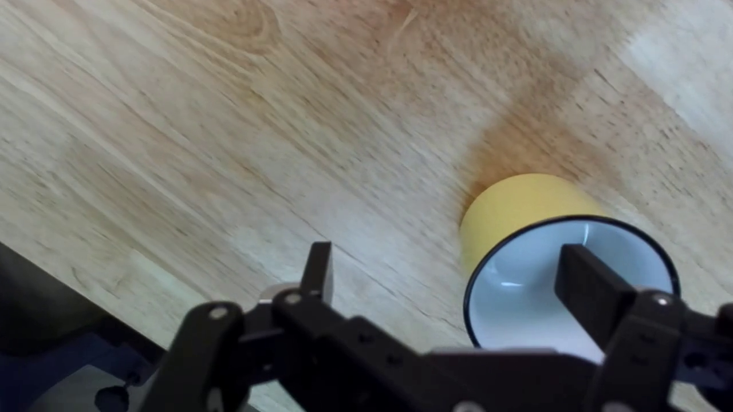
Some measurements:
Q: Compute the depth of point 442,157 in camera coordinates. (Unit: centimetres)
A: About 26.1 cm.
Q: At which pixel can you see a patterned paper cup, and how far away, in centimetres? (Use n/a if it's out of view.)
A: n/a
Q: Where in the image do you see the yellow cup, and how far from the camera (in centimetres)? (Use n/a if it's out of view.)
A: 527,269, 27.5 cm
